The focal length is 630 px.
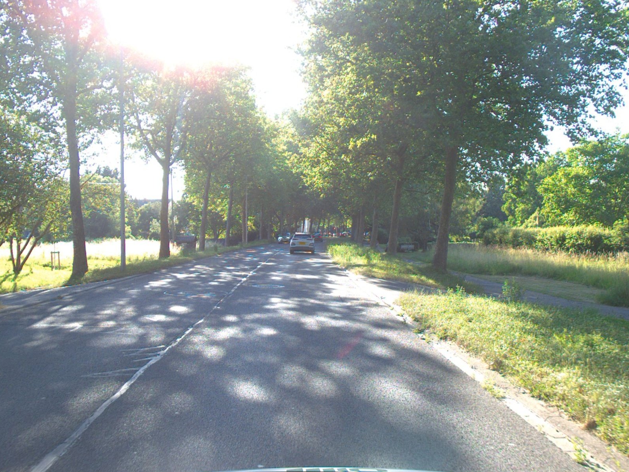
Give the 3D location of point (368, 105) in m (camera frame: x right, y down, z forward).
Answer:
(1.96, -4.51, 23.02)

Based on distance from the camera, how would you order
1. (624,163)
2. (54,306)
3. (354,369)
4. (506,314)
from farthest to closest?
(624,163), (54,306), (506,314), (354,369)

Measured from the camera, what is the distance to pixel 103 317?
11.5 meters

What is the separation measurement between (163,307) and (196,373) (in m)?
6.43

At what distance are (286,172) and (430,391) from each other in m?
66.5

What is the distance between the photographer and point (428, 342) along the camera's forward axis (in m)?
9.28

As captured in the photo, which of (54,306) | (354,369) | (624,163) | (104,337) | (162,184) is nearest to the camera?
(354,369)

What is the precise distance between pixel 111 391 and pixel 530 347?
470cm

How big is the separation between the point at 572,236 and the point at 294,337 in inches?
1619

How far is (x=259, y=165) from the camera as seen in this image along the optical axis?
63769 millimetres

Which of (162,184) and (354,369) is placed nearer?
(354,369)

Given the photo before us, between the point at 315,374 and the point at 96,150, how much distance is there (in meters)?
27.4

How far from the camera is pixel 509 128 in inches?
1003

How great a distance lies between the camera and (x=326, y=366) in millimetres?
7409

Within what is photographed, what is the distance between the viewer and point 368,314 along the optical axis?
1206 centimetres

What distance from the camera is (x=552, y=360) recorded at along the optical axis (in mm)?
6908

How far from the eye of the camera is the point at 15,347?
8175 millimetres

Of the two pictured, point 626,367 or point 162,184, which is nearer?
point 626,367

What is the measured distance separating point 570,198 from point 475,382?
1928 inches

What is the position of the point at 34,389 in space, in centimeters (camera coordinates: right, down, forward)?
(-273, 142, 614)

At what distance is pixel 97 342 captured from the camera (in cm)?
884

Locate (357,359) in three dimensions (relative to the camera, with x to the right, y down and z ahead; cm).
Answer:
(53, 146, 790)
